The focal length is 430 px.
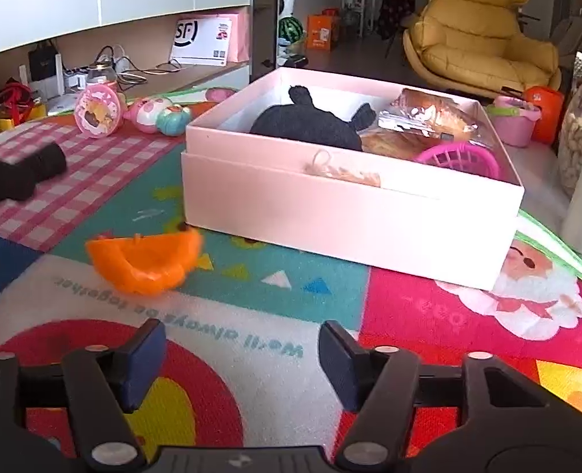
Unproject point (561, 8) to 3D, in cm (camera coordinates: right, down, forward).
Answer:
(315.5, -249.8, 357.7)

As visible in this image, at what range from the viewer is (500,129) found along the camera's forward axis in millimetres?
841

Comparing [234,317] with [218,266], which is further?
[218,266]

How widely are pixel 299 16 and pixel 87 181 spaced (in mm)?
3773

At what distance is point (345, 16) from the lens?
4564 mm

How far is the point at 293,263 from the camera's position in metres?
0.25

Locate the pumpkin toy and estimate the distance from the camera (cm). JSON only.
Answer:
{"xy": [146, 262], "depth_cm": 20.4}

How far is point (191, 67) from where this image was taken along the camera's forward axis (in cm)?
186.3

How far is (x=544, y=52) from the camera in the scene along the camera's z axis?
154.4 cm

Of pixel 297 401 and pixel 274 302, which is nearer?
pixel 297 401

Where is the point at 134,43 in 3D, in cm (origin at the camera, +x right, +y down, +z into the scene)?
(-67.9, -86.2, 166.7)

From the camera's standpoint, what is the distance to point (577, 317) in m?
0.22

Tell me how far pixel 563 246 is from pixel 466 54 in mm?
1612

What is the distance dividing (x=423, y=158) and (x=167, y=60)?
6.528 ft

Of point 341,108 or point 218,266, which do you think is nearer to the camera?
point 218,266

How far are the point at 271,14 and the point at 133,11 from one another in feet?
4.11

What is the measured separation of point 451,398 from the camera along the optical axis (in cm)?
8.6

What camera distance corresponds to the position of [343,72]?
3033mm
